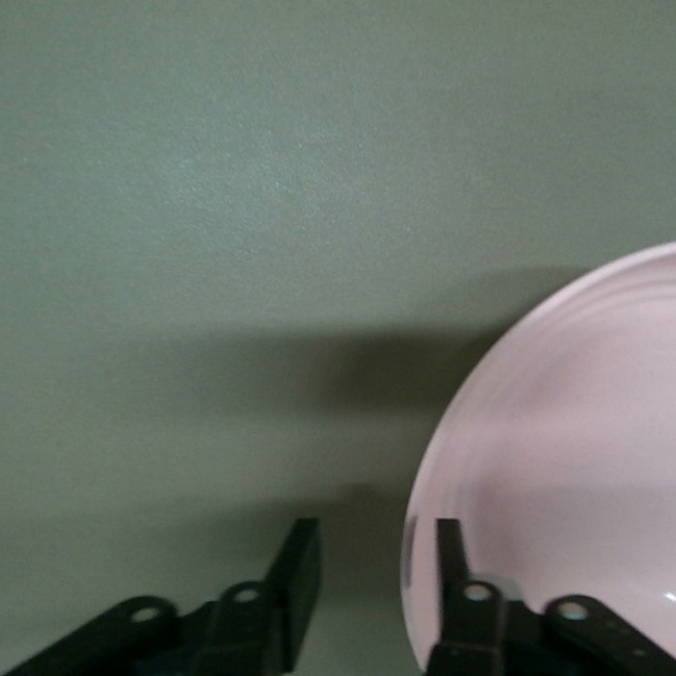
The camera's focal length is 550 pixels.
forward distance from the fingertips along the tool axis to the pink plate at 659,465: 5 centimeters
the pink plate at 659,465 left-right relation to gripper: right
